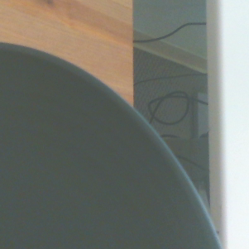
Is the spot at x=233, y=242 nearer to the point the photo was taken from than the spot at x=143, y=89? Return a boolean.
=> true
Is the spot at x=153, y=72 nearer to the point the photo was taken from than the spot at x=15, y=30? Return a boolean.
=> false
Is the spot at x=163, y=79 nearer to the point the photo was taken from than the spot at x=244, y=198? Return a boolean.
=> false
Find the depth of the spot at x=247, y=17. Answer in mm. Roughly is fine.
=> 668
